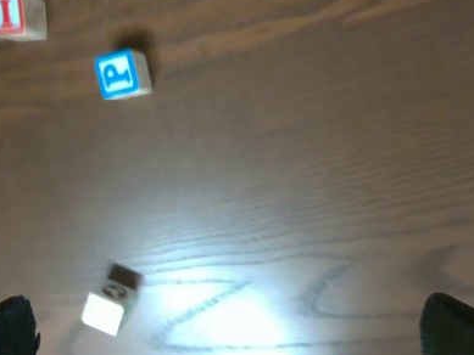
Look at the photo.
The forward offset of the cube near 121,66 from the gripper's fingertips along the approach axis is 22.0 cm.
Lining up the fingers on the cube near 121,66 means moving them 7.4 cm to the left and 2.8 cm up.
